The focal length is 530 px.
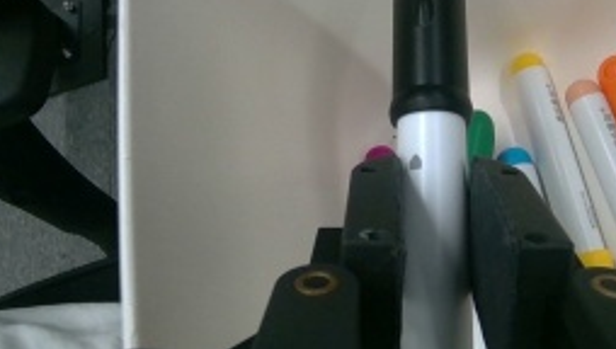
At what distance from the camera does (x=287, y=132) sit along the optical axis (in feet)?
0.542

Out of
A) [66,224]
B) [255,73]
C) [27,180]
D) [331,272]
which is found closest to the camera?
[331,272]

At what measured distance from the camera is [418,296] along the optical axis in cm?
8.8

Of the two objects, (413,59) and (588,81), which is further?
(588,81)

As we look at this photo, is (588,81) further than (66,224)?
No

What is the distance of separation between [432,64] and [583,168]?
0.431 ft

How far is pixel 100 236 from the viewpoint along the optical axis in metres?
0.528

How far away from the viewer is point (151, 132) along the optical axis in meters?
0.104

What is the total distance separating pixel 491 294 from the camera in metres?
0.080

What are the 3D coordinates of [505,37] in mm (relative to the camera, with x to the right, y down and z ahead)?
(81, -57, 207)

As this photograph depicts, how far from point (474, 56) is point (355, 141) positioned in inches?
2.44

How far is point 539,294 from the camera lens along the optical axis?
7.0 centimetres

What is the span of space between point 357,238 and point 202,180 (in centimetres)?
5.1

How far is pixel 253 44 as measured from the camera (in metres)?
0.156

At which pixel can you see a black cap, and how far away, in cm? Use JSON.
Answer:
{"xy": [425, 27], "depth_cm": 10.3}

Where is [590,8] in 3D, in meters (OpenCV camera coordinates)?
(0.112, -0.066, 0.194)

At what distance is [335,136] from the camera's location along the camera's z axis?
0.201 m

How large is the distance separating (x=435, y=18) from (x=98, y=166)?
3.816 ft
